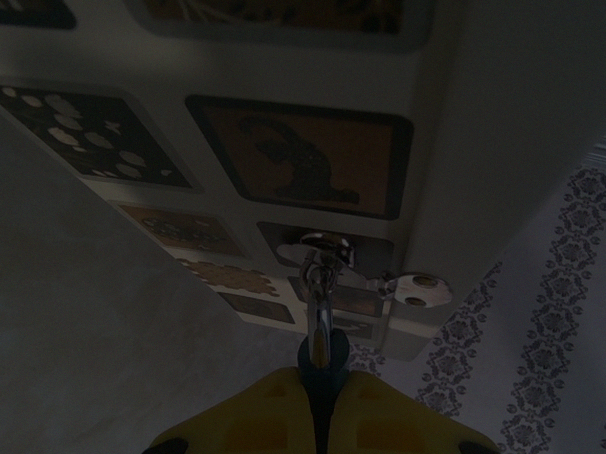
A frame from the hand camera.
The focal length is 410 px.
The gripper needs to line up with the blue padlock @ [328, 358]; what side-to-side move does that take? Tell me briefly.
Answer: Something like 1mm to the right.
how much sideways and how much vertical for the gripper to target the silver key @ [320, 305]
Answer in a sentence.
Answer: The move is 0mm to the left and 27mm up.
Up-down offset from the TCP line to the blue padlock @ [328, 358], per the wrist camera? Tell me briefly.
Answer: Just 17mm up.
